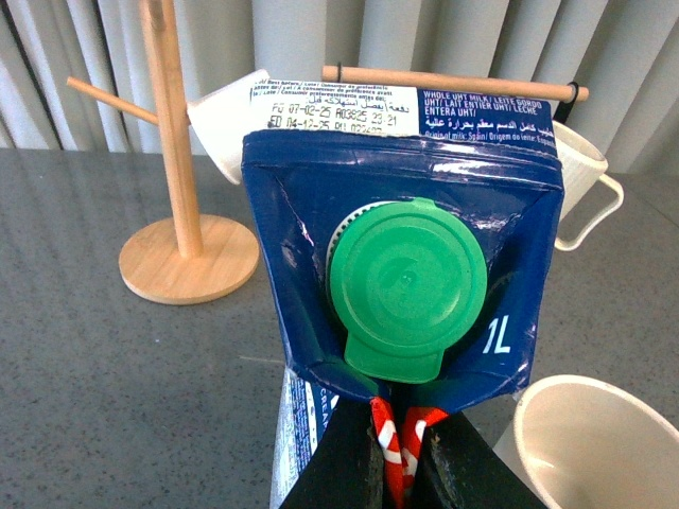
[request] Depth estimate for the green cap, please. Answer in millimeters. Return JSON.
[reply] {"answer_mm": 77}
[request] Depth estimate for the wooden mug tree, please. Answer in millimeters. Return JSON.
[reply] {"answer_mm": 376}
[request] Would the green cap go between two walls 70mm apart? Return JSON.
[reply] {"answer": true}
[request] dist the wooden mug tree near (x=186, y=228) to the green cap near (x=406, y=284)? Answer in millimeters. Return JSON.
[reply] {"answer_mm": 336}
